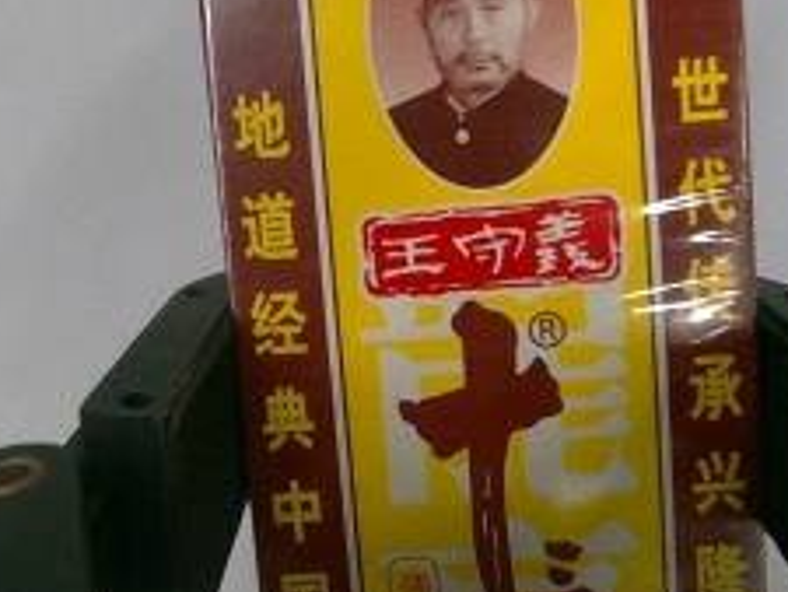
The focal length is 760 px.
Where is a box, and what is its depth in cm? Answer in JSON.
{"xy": [474, 15], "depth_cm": 7.4}
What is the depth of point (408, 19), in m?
0.074
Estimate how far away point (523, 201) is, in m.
0.075
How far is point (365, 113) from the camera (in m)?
0.075
